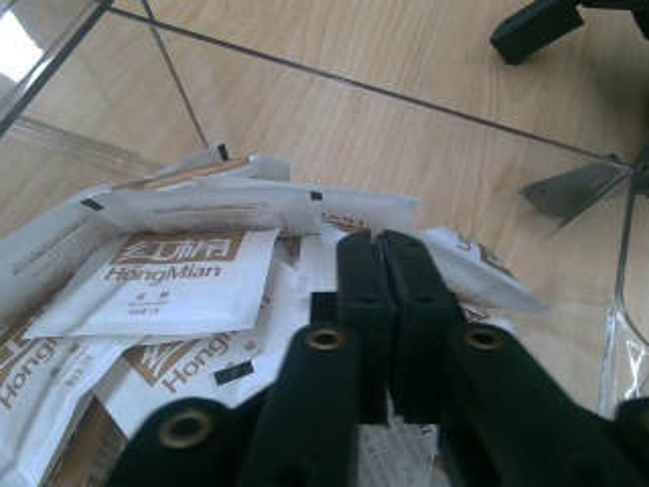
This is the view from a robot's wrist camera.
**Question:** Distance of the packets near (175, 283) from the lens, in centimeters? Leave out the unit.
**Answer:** 13.2

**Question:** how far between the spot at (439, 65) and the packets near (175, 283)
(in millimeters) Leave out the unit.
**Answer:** 189

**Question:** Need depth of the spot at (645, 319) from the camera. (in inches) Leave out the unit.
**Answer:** 7.1

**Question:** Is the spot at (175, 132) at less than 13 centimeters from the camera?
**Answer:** No

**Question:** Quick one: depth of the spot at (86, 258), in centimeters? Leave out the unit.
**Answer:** 14.7

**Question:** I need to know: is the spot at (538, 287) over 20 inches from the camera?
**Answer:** No

